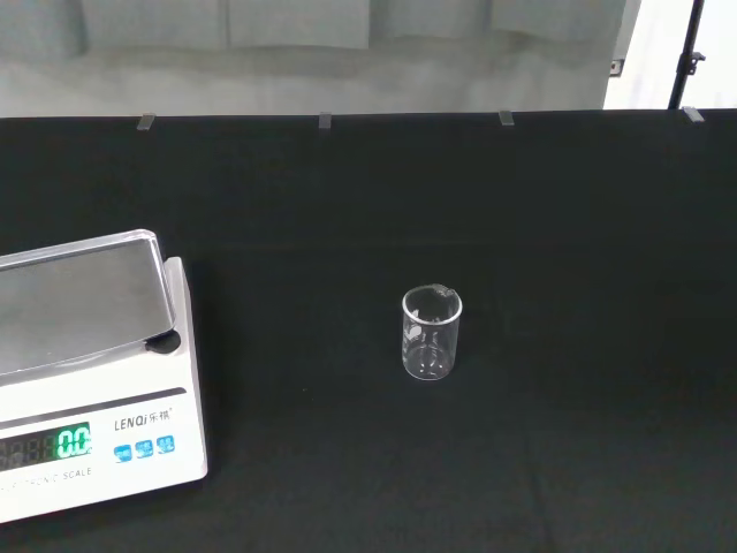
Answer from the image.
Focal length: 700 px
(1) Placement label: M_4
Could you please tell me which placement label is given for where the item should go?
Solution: The placement label given is M_4.
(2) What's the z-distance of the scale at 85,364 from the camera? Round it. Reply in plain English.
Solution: Approximately 59 cm.
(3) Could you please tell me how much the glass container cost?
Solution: I'm sorry, but the price can't be determined from the photo.
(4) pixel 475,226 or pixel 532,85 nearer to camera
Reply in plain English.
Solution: Closer: pixel 475,226
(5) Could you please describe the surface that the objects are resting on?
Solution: A black, cloth-like surface.
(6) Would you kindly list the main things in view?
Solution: In view are an electronic scale, a clear glass beaker, a black covering with strips of tape along its edge, a grey curtain-like backdrop and a dark pole.
